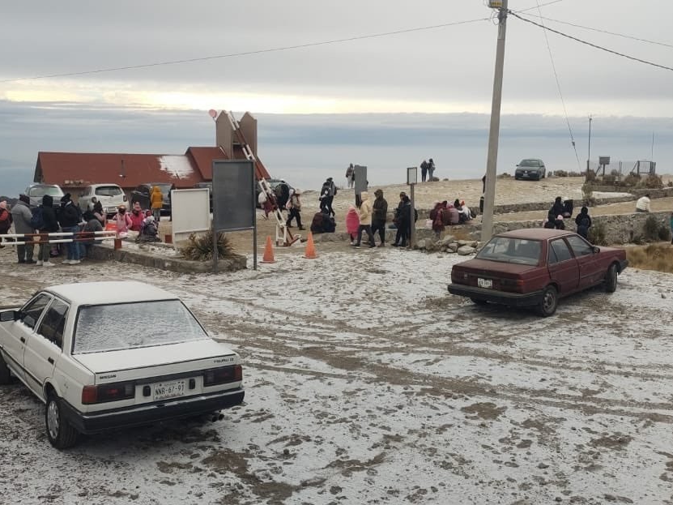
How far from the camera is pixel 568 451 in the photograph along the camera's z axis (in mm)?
6787

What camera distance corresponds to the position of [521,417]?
768 centimetres

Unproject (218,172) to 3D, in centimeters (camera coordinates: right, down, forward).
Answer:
(-267, -183, 1648)

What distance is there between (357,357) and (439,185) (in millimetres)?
32613

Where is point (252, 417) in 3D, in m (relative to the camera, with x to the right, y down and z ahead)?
(-0.90, 1.77, 7.82)

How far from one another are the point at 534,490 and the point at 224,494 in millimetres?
2618

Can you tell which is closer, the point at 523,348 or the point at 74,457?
the point at 74,457

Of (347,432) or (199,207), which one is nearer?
(347,432)

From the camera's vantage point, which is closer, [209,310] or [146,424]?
[146,424]

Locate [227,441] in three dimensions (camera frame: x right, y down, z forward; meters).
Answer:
(-1.06, 1.85, 7.17)

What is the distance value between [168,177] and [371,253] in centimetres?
2547

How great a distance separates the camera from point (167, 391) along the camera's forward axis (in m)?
6.58

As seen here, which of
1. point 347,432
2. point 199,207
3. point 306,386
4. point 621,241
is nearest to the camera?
point 347,432

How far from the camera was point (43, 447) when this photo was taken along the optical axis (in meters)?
7.01

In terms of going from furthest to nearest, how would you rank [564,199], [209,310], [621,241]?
1. [564,199]
2. [621,241]
3. [209,310]

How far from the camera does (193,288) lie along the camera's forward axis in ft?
51.2

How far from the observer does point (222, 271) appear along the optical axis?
683 inches

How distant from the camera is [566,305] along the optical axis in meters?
13.4

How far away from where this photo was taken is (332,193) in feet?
92.2

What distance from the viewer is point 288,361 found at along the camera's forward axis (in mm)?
9978

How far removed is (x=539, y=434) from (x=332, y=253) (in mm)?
12720

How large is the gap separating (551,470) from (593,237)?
1651cm

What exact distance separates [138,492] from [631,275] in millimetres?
13511
